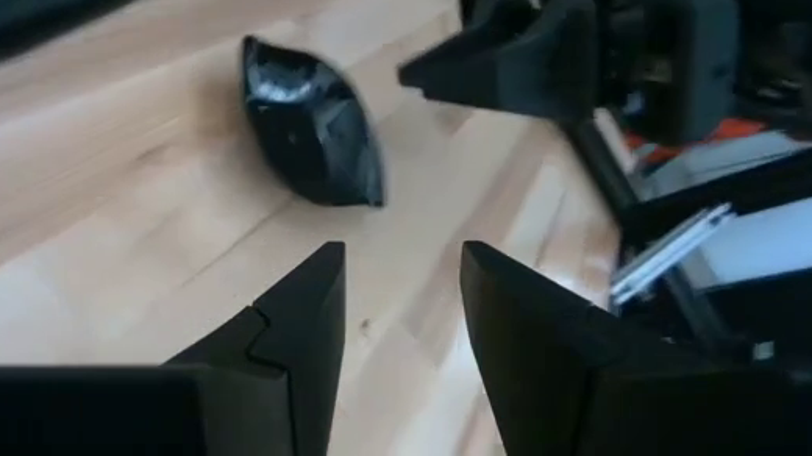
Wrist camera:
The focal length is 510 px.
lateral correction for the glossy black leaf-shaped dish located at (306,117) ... left
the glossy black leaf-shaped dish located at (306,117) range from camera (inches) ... 9.3
